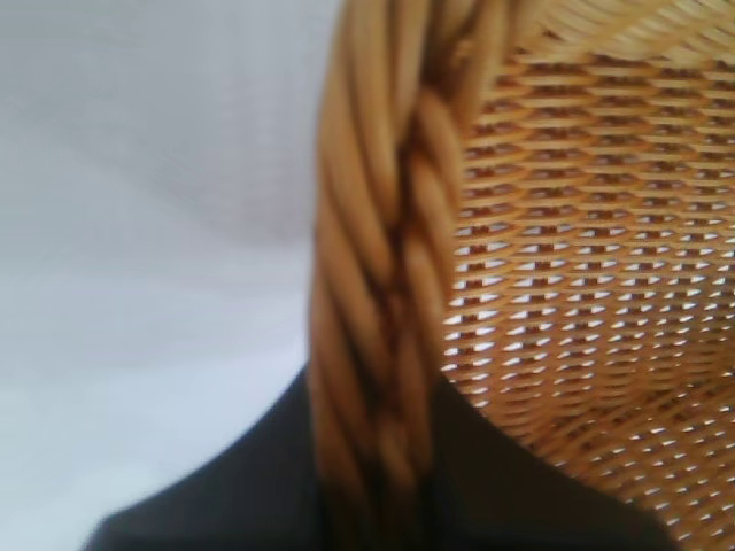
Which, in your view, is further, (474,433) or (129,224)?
(129,224)

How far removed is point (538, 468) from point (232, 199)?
0.158m

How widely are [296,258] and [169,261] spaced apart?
0.045 metres

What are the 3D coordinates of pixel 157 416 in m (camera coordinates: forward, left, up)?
(0.228, 0.083, -0.060)

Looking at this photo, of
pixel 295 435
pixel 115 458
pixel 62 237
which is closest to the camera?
pixel 295 435

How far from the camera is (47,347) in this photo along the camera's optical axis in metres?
0.204

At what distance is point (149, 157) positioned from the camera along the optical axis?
0.192m

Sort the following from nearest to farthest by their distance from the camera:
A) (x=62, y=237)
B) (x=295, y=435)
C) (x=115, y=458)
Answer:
(x=295, y=435)
(x=62, y=237)
(x=115, y=458)

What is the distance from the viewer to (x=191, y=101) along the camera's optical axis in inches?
7.50

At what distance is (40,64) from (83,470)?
146mm

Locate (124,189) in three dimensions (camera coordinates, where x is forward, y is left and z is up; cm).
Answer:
(19.3, 8.1, 2.3)

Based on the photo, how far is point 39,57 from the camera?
0.172 m

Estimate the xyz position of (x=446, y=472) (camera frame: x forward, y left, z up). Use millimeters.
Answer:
(71, -9, -25)

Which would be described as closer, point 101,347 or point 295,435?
point 295,435

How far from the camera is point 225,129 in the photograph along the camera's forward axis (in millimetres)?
197

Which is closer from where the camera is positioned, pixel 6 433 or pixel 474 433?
pixel 474 433

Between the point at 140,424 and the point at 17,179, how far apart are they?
0.100 metres

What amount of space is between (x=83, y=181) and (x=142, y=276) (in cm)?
3.7

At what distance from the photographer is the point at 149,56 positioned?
0.182 m

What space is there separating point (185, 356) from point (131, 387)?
2.2cm

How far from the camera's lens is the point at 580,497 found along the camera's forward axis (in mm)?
63

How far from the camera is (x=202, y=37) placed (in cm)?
18.5

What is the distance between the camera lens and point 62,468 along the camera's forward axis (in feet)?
0.730
